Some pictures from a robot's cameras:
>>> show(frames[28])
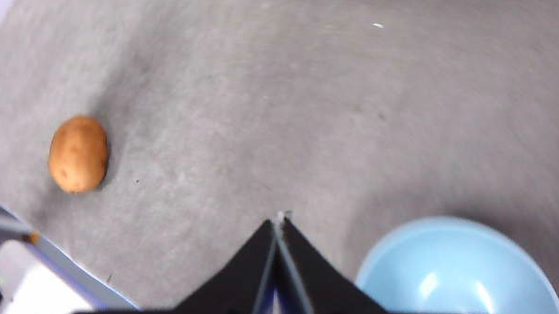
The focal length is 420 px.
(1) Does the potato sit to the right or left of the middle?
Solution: left
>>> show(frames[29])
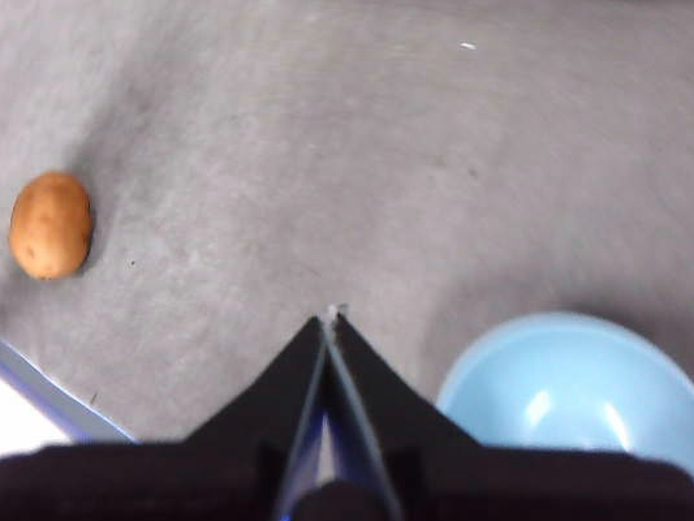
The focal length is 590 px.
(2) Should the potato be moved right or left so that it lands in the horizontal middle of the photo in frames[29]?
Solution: right
